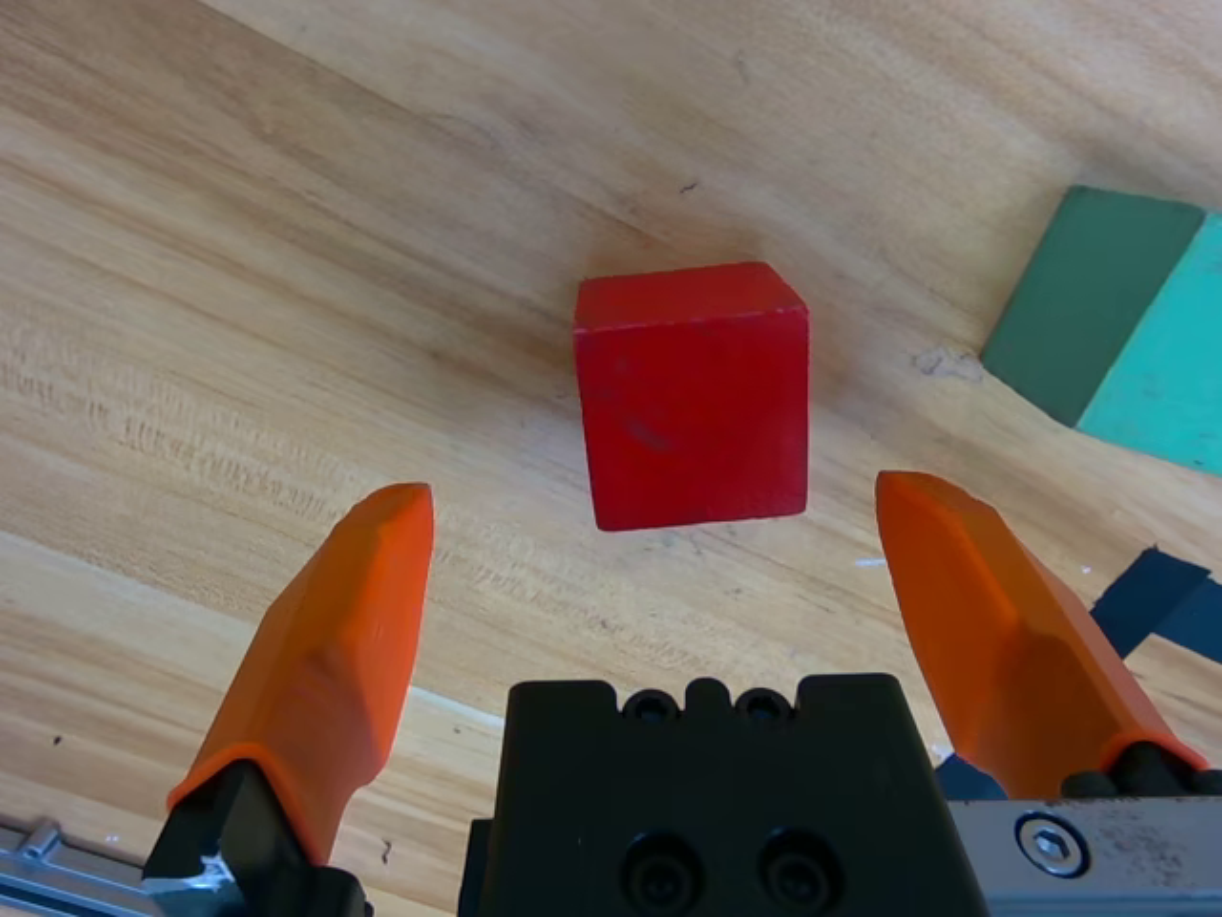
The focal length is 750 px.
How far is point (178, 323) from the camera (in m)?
0.167
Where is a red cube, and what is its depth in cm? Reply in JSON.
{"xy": [694, 358], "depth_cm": 12.8}
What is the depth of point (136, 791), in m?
0.234
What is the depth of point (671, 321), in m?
0.126
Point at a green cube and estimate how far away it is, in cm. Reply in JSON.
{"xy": [1104, 339], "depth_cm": 13.2}
